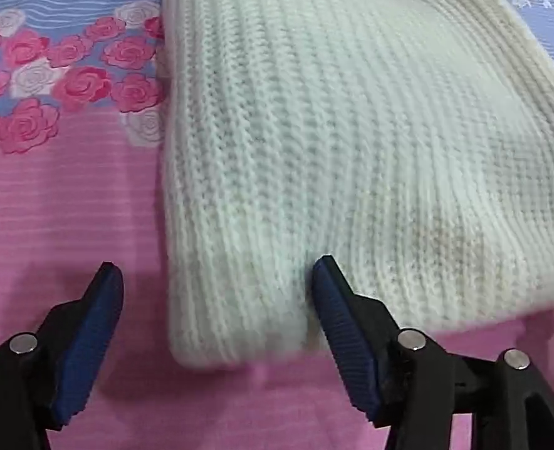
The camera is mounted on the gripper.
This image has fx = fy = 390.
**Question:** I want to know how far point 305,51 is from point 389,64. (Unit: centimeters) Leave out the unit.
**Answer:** 3.7

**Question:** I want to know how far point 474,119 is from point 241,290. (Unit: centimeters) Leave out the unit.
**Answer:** 11.9

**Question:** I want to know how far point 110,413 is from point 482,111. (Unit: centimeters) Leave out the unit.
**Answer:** 19.0

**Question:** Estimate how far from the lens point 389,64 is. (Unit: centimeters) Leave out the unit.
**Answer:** 14.1

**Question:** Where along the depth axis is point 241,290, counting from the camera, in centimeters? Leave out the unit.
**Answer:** 11.0

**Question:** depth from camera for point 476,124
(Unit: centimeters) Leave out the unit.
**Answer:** 14.5

